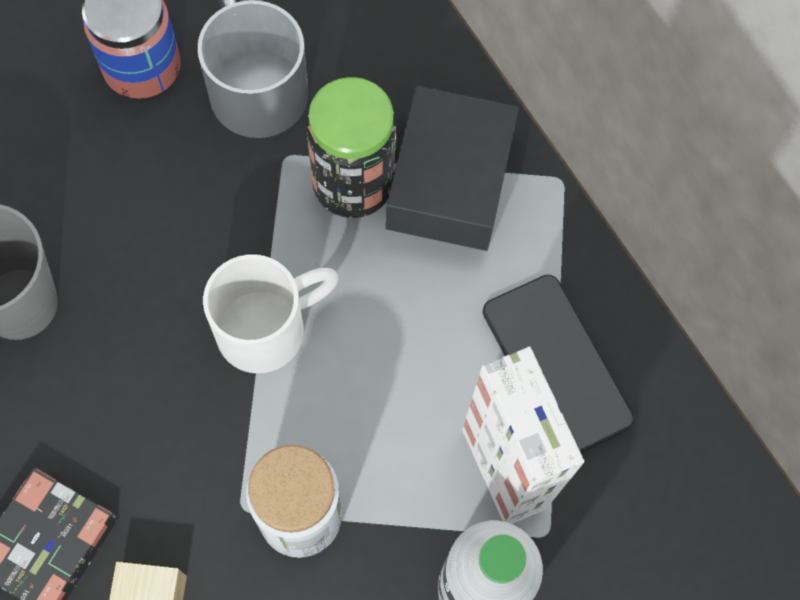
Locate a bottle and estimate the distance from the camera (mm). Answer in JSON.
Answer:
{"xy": [491, 565], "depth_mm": 788}

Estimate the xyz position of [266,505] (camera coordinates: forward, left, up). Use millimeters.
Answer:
(847, 92, -141)

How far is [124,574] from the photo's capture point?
0.911 metres

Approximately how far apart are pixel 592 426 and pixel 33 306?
45.2cm

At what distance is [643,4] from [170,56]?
0.586 meters

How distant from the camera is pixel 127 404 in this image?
100.0 centimetres

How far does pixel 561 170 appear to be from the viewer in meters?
1.078

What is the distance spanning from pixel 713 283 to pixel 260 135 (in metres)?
0.743

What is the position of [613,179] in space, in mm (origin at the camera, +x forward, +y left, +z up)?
(1706, -296, 167)

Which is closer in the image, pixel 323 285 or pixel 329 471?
pixel 329 471

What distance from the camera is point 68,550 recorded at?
0.933 metres

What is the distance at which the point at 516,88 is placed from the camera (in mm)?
1860

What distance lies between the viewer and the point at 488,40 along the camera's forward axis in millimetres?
1863

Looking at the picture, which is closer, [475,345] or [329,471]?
[329,471]

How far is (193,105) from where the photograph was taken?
1090mm

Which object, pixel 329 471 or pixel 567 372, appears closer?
pixel 329 471

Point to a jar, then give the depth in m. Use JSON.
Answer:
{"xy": [295, 500], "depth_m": 0.849}

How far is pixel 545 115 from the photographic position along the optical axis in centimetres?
181.1

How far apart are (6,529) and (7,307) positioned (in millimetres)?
171
